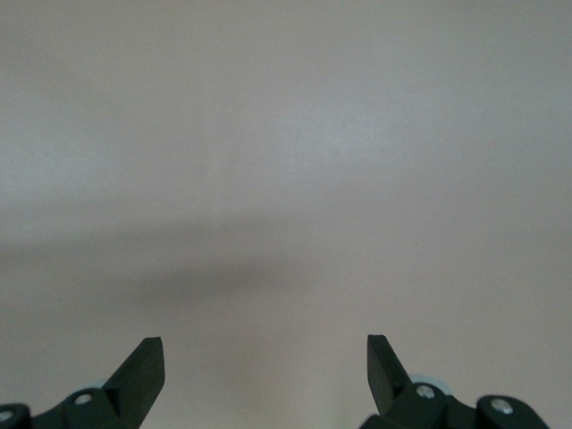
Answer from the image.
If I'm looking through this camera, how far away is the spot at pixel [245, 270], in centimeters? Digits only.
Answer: 62.1
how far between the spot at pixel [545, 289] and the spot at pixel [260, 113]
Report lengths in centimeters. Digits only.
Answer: 59.7
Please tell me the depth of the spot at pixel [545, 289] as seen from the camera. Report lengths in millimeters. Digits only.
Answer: 620
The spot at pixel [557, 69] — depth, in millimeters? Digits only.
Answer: 566
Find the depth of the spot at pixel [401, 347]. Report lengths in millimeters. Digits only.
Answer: 638
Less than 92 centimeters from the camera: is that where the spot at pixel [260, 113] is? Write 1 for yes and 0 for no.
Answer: 1
